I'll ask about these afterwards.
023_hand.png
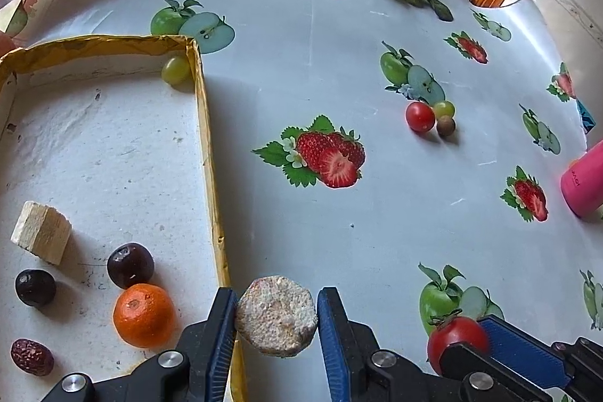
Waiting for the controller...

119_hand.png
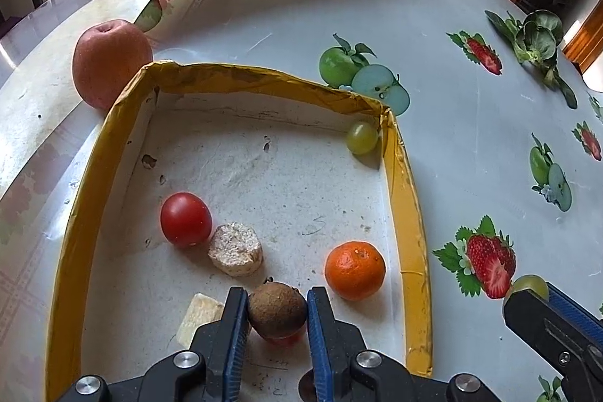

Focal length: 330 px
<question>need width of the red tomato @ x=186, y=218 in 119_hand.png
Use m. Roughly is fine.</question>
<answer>To fit around the red tomato @ x=186, y=218 in 119_hand.png, the fingers should spread 0.03 m.</answer>
